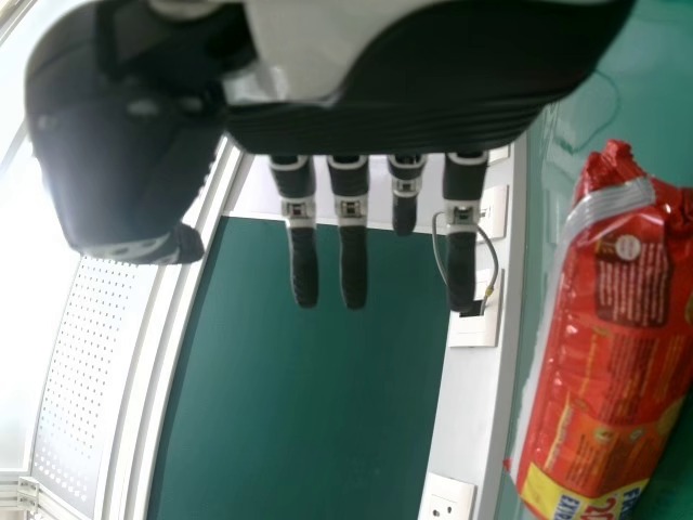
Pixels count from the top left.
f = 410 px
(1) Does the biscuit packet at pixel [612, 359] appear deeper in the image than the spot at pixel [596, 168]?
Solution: No.
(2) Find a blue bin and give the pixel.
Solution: Blue bin not visible.
